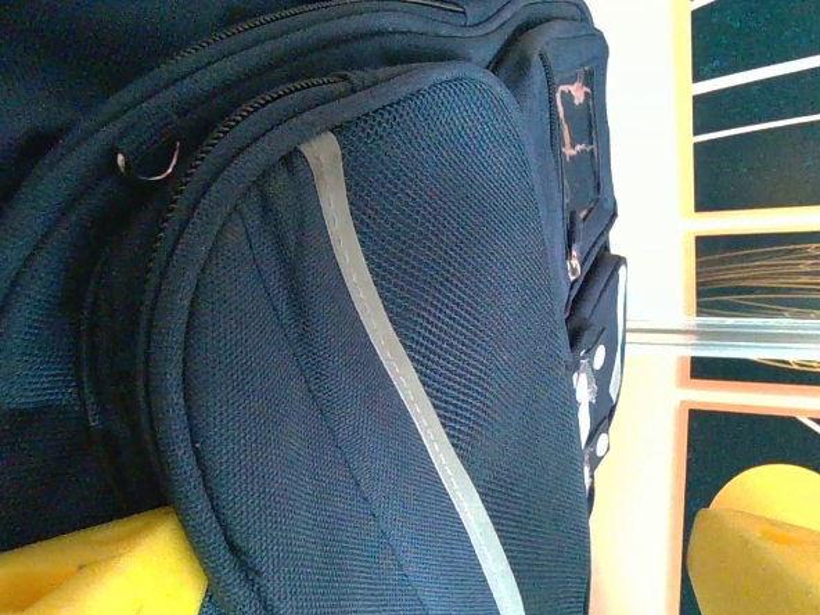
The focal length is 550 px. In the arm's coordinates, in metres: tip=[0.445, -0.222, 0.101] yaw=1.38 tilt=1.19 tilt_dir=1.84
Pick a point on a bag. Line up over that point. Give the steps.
Bag: pixel (312, 280)
Where the gripper would land: (341, 516)
Error right in the picture ≈ -0.008 m
Error up in the picture ≈ 0.043 m
Picture right, in the arm's axes = (cos(yaw), sin(yaw)) = (cos(1.38), sin(1.38)) = (0.190, 0.982)
Picture up, in the arm's axes = (-sin(yaw), cos(yaw)) = (-0.982, 0.190)
Move = error right × picture right + error up × picture up = -0.008 × (0.190, 0.982) + 0.043 × (-0.982, 0.190) = (-0.044, 0.000) m
Target = tip + move = (0.445, -0.222) + (-0.044, 0.000) = (0.401, -0.222) m
Length of the move = √((-0.044)² + 0.000²) = 0.044 m
Lined up to begin with (within 0.02 m)? 0.044 ≥ 0.02, so no
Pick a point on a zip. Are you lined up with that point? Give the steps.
Zip: pixel (195, 165)
Where the gripper would land: (341, 516)
Error right in the picture ≈ -0.022 m
Error up in the picture ≈ 0.061 m
Picture right, in the arm's axes = (cos(yaw), sin(yaw)) = (cos(1.38), sin(1.38)) = (0.190, 0.982)
Picture up, in the arm's axes = (-sin(yaw), cos(yaw)) = (-0.982, 0.190)
Move = error right × picture right + error up × picture up = -0.022 × (0.190, 0.982) + 0.061 × (-0.982, 0.190) = (-0.064, -0.010) m
Target = tip + move = (0.445, -0.222) + (-0.064, -0.010) = (0.381, -0.232) m
Length of the move = √((-0.064)² + (-0.010)²) = 0.065 m
Lined up (within 0.02 m)? 0.065 ≥ 0.02, so no
